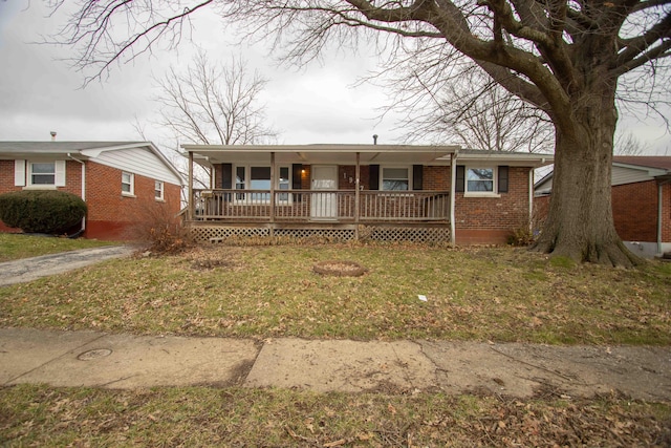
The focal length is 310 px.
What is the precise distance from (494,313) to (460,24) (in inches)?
211

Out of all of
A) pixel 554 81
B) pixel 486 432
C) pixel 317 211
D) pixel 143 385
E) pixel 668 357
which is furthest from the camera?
pixel 317 211

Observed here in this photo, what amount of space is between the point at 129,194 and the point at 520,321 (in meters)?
17.1

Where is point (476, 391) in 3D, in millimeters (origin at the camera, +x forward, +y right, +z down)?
(2535, 1135, 1350)

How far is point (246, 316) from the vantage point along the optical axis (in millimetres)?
4180

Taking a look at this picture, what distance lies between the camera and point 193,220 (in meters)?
10.7

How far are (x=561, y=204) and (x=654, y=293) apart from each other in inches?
99.4

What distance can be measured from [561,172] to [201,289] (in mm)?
7911

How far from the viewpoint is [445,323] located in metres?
4.04

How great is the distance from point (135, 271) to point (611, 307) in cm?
801

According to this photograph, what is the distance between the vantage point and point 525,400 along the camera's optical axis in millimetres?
2420

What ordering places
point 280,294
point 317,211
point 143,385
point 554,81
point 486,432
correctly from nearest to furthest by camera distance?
1. point 486,432
2. point 143,385
3. point 280,294
4. point 554,81
5. point 317,211

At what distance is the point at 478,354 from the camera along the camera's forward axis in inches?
128

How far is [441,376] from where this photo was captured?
9.10 feet

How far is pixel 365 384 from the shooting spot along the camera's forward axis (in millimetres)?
2615

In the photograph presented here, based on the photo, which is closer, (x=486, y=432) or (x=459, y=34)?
(x=486, y=432)

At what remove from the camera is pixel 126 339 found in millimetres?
3555

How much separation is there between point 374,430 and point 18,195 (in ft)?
51.1

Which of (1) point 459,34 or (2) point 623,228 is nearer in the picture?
(1) point 459,34

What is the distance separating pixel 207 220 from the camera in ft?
35.7

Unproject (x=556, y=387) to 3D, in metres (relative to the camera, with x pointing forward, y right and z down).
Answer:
(2.63, 1.84, 1.37)

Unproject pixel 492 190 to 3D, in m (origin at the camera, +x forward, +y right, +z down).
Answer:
(12.41, 6.17, -1.32)

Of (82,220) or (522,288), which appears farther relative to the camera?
(82,220)
